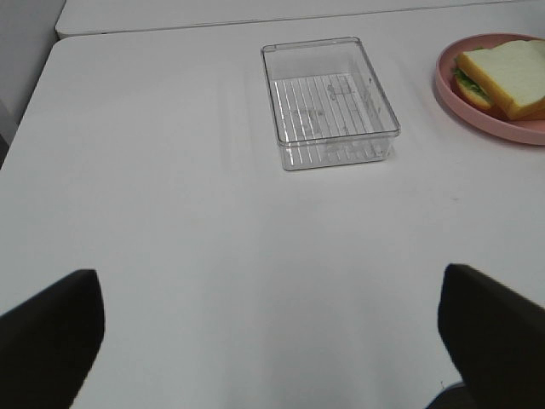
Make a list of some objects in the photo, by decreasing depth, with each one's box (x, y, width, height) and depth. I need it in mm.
sandwich: [454, 40, 91, 80]; 503 mm
pink plate: [435, 33, 110, 112]; 472 mm

